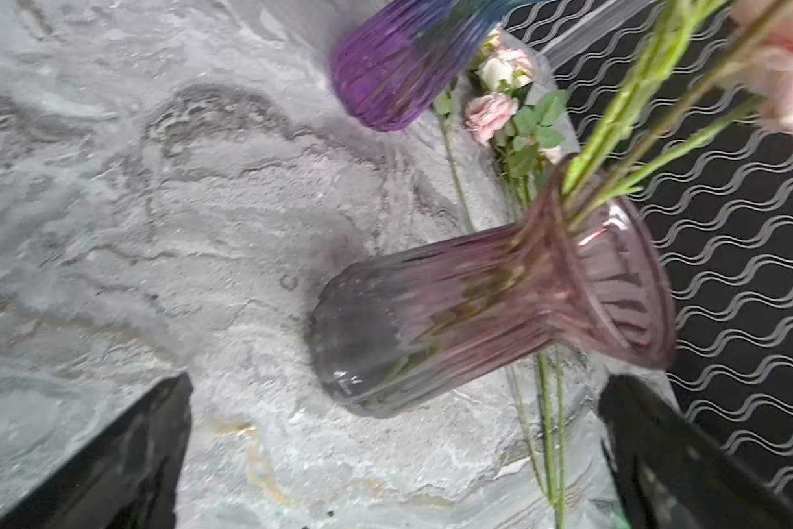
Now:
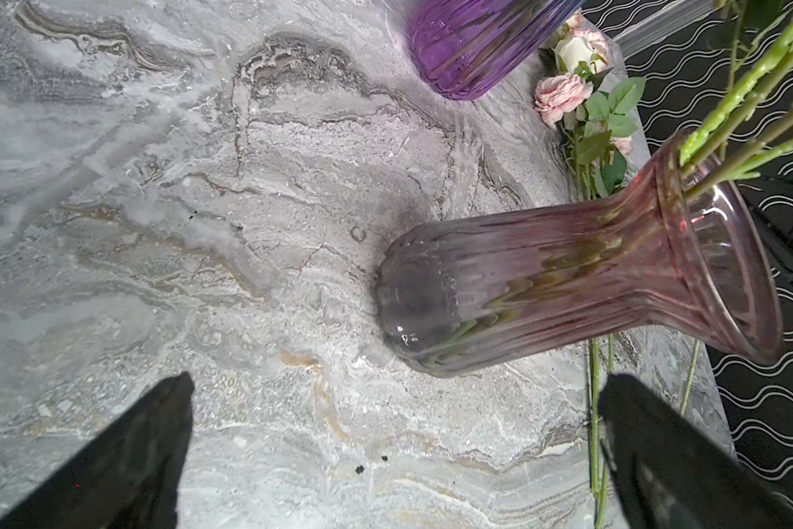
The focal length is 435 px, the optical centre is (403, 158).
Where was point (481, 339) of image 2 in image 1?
[417, 374]
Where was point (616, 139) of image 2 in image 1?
[546, 150]
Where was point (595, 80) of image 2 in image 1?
[520, 96]
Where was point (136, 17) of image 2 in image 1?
[25, 89]
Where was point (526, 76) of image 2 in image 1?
[456, 98]
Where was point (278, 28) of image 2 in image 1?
[189, 82]
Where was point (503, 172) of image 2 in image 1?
[438, 197]
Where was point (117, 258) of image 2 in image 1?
[11, 352]
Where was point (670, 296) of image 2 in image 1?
[567, 316]
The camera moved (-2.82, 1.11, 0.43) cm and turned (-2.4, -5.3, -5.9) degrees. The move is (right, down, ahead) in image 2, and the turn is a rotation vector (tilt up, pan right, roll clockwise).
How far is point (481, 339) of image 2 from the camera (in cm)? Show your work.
In image 1: (417, 374)
Lens distortion: small, but non-square pixels can throw off triangulation
Depth: about 25.5 cm
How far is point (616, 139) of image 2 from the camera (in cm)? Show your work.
In image 1: (546, 150)
Lens distortion: small
Corrected for the turn = (546, 150) rotated by (2.4, 5.3, 5.9) degrees = (593, 149)
Shift in x = 593 - 616 = -23 px
Pixels from centre = 593 - 403 = 190 px
Depth = (focal length * move right - pixels from centre * move ahead) / shift = (435 * (-2.82) - 190 * 0.43) / (-23) = (-1226.7 - 81.7) / (-23) = -1308.4 / (-23) = 56.9 cm
